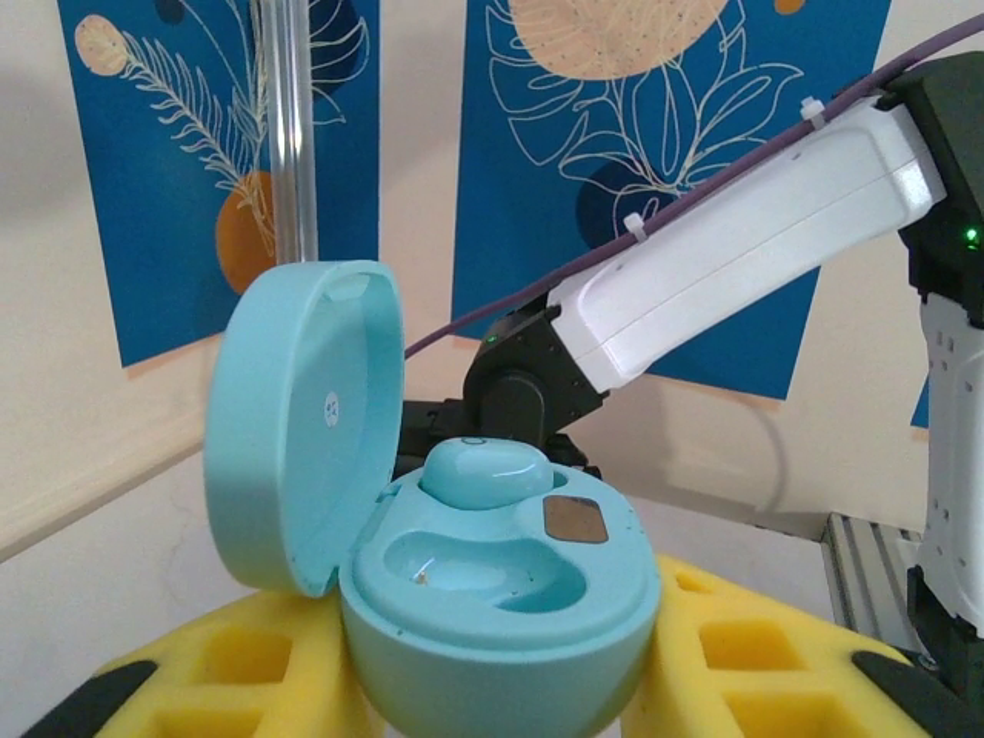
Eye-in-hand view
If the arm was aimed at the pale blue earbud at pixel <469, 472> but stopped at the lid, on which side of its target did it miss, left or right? left
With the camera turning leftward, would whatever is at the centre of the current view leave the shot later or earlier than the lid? earlier
